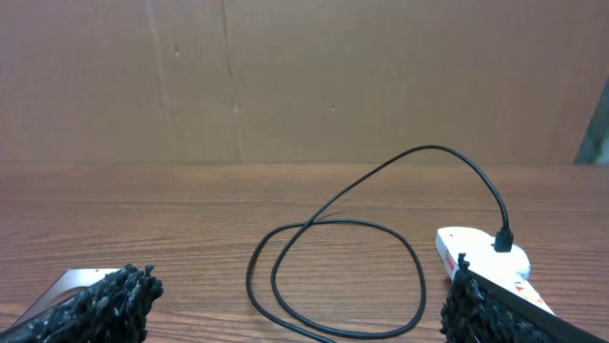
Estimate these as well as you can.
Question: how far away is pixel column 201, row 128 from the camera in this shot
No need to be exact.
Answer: about 25 inches

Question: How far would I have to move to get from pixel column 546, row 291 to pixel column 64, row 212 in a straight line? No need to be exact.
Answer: about 26 inches

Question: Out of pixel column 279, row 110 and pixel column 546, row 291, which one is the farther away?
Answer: pixel column 279, row 110

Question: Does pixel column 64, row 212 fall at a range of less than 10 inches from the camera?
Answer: no

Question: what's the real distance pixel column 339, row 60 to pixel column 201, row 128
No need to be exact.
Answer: about 12 inches

